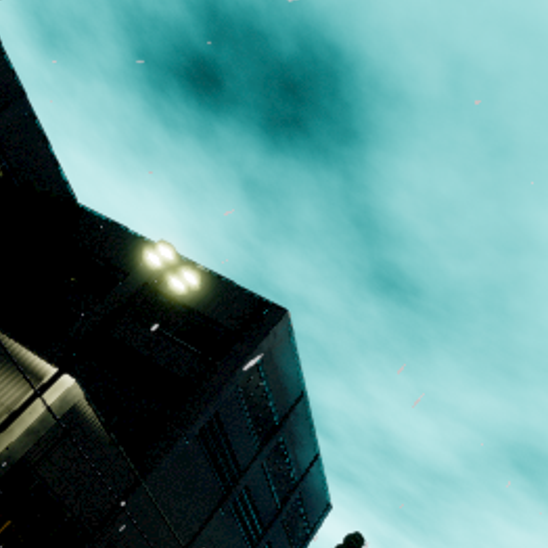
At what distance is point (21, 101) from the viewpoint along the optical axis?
3735cm

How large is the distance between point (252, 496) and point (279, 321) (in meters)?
12.2

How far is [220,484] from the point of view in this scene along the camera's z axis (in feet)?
124

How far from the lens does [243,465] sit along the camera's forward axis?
39202mm

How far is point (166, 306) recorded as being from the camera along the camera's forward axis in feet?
123

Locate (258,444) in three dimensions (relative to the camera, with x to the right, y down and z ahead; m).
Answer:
(-0.33, 9.04, 39.64)

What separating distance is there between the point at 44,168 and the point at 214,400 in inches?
681

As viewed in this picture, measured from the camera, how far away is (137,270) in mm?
39057

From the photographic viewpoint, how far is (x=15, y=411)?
23102 millimetres

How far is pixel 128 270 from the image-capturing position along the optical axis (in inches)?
1553

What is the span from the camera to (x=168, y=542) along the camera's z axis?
35908 millimetres

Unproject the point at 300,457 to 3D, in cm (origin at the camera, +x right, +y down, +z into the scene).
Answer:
(225, 1130, 4551)

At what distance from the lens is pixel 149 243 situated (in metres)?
40.5

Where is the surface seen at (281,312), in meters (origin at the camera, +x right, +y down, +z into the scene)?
(0.74, 1.76, 35.51)
